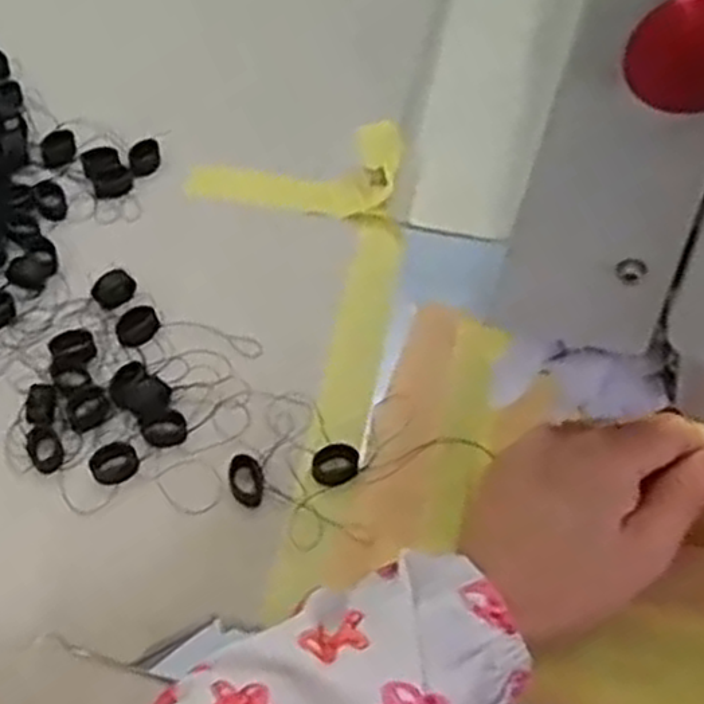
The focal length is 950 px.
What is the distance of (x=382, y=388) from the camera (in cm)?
43.8

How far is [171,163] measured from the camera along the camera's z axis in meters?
0.522

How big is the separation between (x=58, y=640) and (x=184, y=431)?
0.106 meters

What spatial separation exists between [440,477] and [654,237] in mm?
167

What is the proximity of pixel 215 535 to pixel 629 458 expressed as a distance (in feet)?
0.535

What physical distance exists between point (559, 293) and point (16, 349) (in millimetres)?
262

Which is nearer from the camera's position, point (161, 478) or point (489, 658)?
point (489, 658)

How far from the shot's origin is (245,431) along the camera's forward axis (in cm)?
41.9

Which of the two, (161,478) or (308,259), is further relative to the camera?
(308,259)

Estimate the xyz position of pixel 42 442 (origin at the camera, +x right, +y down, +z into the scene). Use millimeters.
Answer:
(-138, 40, 409)

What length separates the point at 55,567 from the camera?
0.378 m

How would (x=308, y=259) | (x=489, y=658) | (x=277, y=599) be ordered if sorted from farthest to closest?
(x=308, y=259) → (x=277, y=599) → (x=489, y=658)

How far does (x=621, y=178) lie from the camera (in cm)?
25.9

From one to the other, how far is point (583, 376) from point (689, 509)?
0.066 metres

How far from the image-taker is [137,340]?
1.463 ft

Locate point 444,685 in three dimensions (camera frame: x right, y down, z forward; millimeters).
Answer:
(30, 110, 307)

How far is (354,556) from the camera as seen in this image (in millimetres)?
389

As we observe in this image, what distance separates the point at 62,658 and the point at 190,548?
68mm

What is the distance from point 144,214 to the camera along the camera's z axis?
49.9cm

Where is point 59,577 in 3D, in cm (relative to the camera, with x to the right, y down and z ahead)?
(-12.1, 9.3, 37.5)

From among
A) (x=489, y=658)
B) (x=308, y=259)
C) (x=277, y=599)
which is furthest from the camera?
(x=308, y=259)

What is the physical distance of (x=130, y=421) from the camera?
1.358ft

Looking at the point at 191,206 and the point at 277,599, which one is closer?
the point at 277,599
